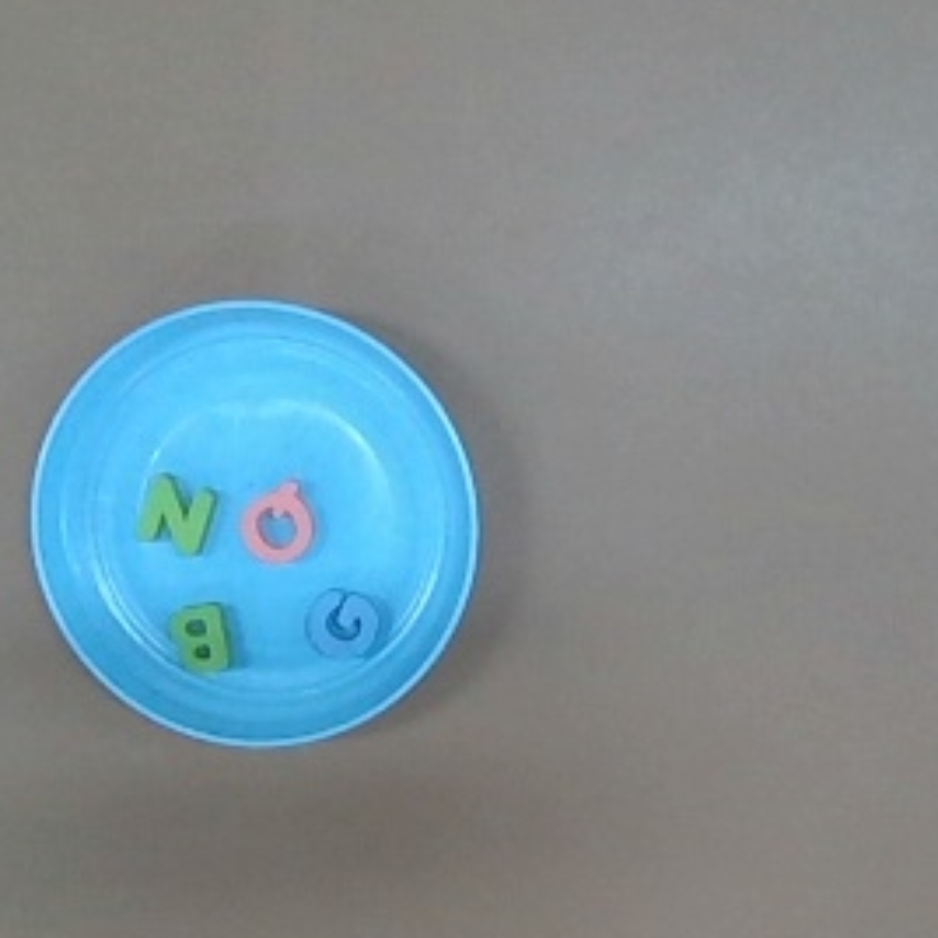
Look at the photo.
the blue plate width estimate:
198 millimeters
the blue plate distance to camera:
615 millimeters
